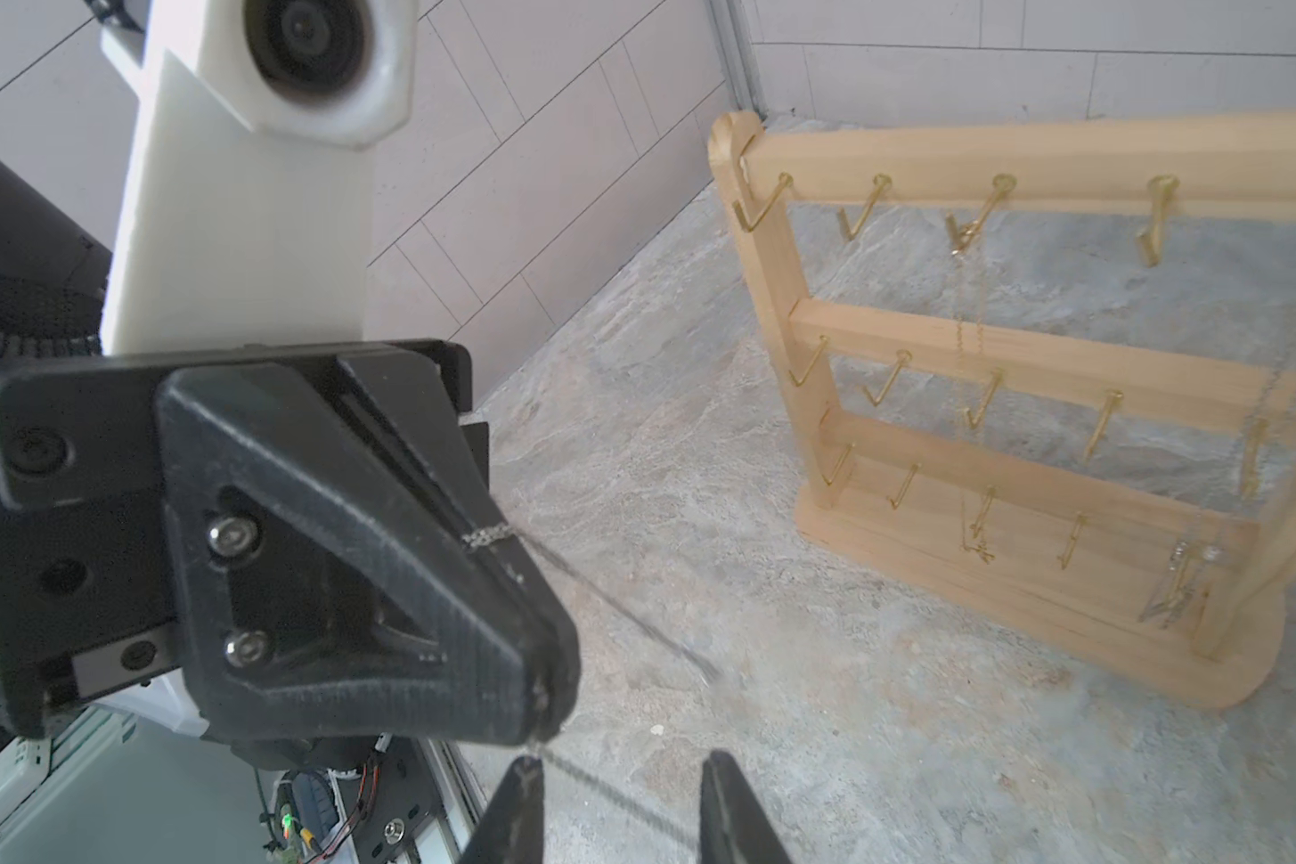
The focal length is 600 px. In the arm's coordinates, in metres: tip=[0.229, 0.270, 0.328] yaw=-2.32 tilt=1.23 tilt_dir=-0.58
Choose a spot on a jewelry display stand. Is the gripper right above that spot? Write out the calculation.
Jewelry display stand: pixel (994, 158)
Spot straight below the gripper: (622, 778)
Gap right in the image ≈ 0.116 m
Gap up in the image ≈ 0.168 m
Image right, in the arm's axes = (cos(yaw), sin(yaw)) = (cos(-2.32), sin(-2.32)) = (-0.681, -0.732)
Image up, in the arm's axes = (-sin(yaw), cos(yaw)) = (0.732, -0.681)
Move = gap right * image right + gap up * image up = 0.116 * (-0.681, -0.732) + 0.168 * (0.732, -0.681) = (0.044, -0.199) m
Target = tip + move = (0.229, 0.270) + (0.044, -0.199) = (0.273, 0.071) m
Distance to move = sqrt(0.044^2 + (-0.199)^2) = 0.204 m
Lined up (within 0.02 m)? 0.204 >= 0.02, so no
